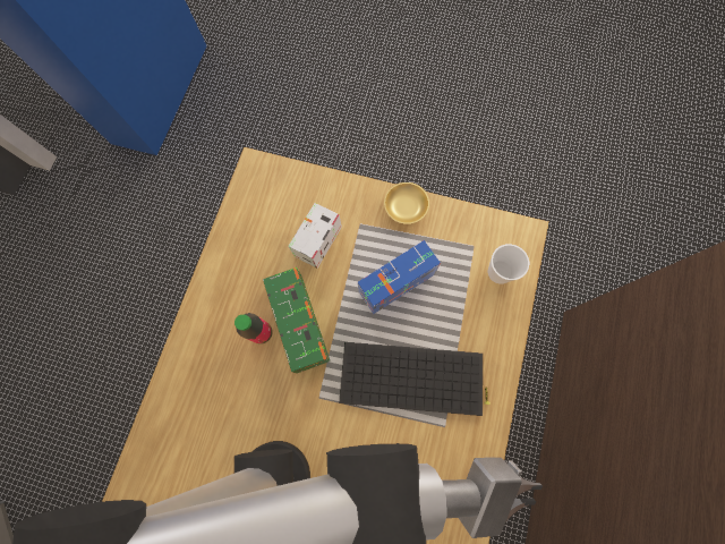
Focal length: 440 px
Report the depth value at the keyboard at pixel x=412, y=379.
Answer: 934mm.
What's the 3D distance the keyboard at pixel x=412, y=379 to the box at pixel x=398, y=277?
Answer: 220mm.
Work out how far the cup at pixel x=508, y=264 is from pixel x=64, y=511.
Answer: 890mm.
